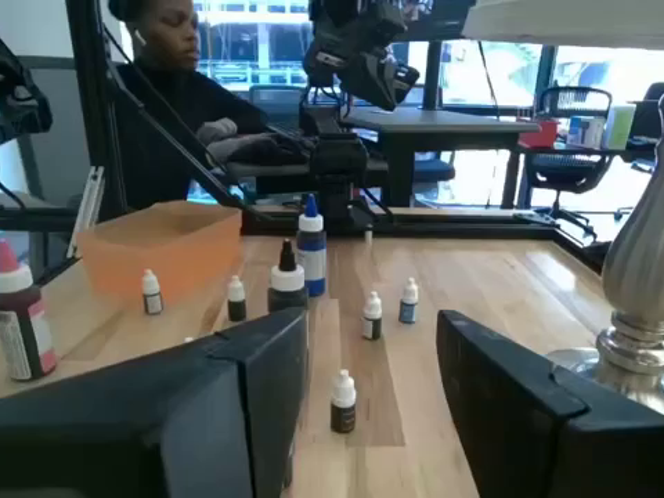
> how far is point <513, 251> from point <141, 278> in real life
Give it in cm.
That's roughly 52.7 cm.
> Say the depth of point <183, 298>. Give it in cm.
52.2 cm, roughly.
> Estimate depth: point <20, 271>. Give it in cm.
35.0 cm, roughly.
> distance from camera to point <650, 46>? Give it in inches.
Maybe 6.7 in.
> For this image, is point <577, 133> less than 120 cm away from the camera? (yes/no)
no
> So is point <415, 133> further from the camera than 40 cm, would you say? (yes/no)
yes
